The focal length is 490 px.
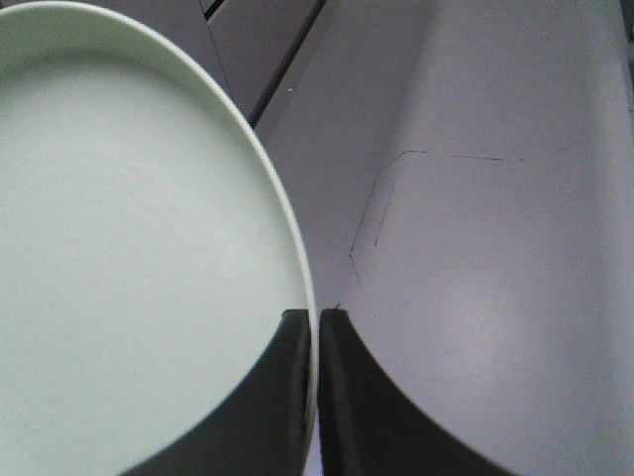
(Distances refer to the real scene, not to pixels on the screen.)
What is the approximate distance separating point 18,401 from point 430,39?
5.677ft

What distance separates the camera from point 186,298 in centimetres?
16.2

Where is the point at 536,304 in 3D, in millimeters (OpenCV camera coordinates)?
(497, 192, 1125)

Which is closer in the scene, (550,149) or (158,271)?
(158,271)

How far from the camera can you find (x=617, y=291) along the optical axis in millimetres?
1108

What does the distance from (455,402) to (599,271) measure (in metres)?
0.474

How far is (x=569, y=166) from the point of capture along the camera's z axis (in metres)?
1.405

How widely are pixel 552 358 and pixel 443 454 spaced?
111.2cm

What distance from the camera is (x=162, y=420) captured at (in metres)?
0.159

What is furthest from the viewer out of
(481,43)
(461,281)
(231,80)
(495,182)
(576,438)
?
(481,43)

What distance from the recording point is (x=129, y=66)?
0.171 m

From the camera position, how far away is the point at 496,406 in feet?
3.259

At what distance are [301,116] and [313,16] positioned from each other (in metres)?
0.704

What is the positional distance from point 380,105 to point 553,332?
1.029m

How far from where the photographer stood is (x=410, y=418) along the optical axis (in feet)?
0.239

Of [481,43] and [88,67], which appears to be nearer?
[88,67]

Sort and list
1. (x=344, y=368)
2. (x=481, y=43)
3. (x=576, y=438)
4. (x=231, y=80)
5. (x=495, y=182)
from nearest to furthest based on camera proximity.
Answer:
1. (x=344, y=368)
2. (x=576, y=438)
3. (x=495, y=182)
4. (x=231, y=80)
5. (x=481, y=43)

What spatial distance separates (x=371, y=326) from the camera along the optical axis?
3.827ft

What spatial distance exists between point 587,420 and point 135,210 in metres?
1.042

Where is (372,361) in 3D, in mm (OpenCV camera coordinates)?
(10, 26, 90)

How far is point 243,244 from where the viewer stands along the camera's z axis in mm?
158

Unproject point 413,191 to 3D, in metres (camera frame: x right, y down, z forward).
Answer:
(0.283, -0.086, 1.455)

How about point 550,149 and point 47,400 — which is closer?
point 47,400
